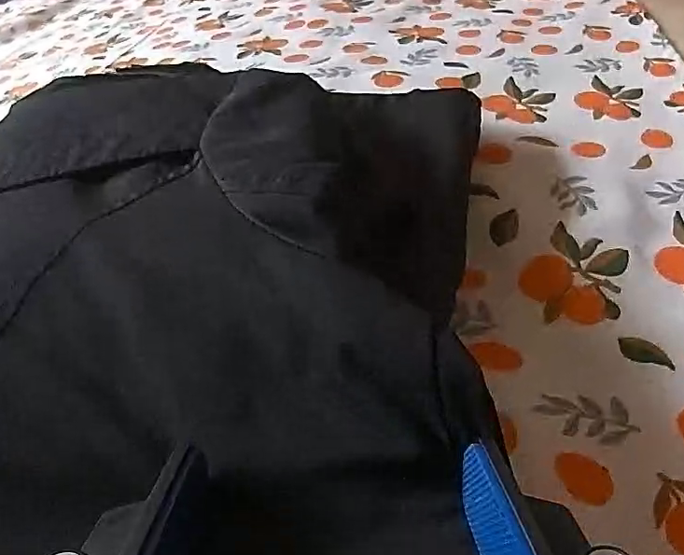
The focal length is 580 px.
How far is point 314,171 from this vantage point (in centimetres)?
18.5

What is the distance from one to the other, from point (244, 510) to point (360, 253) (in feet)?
0.256

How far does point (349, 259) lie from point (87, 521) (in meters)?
0.095

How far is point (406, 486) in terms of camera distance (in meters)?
0.118

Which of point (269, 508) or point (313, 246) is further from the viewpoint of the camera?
point (313, 246)

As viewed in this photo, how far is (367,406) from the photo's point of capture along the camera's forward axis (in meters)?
0.125

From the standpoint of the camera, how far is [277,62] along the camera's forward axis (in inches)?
17.65

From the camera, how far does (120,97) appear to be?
25.6 cm

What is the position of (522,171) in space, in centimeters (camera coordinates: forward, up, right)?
(29.9, 5.9, 9.8)

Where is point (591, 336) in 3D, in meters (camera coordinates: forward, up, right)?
(0.205, -0.022, 0.096)

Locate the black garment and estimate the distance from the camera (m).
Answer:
(154, 329), 0.143 m

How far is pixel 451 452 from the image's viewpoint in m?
0.119

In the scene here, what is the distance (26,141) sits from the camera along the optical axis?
238 millimetres

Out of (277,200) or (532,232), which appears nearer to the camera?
(277,200)

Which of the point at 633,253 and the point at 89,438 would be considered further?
the point at 633,253

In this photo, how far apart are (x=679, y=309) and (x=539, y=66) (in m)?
0.250

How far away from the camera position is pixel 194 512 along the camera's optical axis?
101mm
